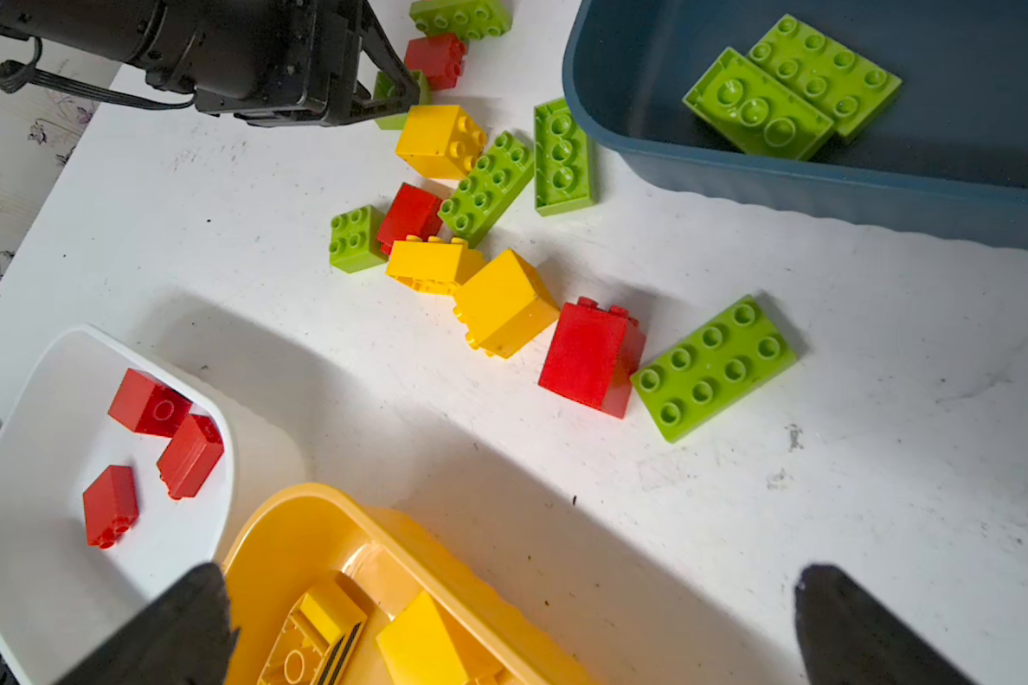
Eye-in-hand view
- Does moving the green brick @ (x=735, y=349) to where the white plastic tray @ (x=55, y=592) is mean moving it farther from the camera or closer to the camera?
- Farther.
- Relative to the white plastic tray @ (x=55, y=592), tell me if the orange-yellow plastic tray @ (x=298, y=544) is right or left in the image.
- Right.
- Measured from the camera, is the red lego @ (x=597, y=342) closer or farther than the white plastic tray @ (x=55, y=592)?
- Closer.
